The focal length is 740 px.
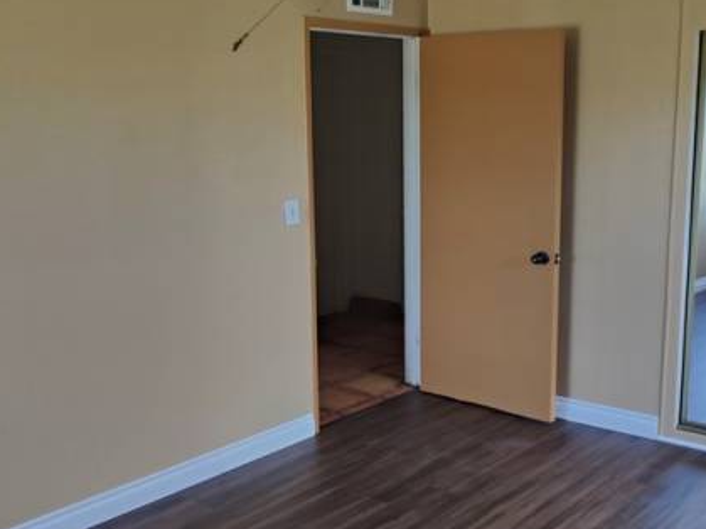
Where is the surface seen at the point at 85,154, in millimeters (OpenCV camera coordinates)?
(-1019, -428, 2920)

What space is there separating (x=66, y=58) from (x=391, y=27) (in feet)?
5.88

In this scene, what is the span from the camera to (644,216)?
3.57 meters

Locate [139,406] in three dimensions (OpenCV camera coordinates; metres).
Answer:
(-0.89, 0.59, 3.24)

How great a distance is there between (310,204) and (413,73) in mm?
1069

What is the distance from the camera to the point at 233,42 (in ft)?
10.9

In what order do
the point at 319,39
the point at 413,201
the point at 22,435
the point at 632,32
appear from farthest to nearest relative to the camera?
the point at 319,39 → the point at 413,201 → the point at 632,32 → the point at 22,435

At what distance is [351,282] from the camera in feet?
20.4

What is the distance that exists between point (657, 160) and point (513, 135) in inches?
29.2

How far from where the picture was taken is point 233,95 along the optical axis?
11.0ft

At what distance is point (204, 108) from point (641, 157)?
209 cm

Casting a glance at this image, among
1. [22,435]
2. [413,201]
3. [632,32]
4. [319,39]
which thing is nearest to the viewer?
[22,435]

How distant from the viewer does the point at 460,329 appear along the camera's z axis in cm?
425

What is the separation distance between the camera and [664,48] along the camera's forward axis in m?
3.37

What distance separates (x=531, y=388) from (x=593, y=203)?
3.46 ft

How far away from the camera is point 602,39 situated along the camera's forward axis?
140 inches

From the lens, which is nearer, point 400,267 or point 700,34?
point 700,34

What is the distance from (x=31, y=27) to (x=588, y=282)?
2.81 metres

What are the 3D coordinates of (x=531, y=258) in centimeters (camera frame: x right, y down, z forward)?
(95, -3, 385)

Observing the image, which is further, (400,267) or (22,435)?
(400,267)

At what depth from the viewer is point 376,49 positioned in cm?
570

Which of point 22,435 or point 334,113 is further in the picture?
point 334,113

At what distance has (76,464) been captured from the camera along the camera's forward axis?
3.09 meters
